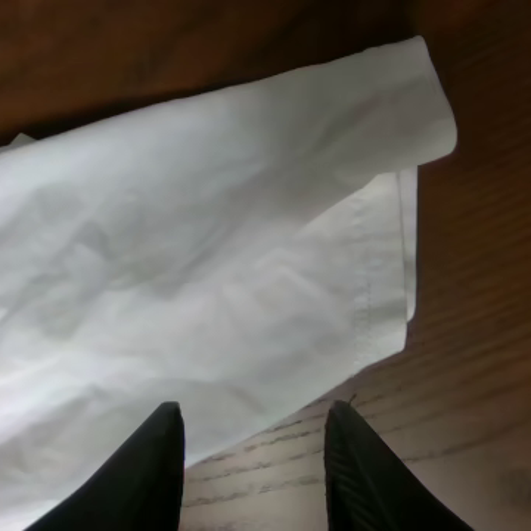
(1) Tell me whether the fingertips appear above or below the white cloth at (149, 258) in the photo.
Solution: below
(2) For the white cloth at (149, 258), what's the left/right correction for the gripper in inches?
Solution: 1.8 inches to the left
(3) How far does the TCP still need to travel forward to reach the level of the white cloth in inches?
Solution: 4.6 inches
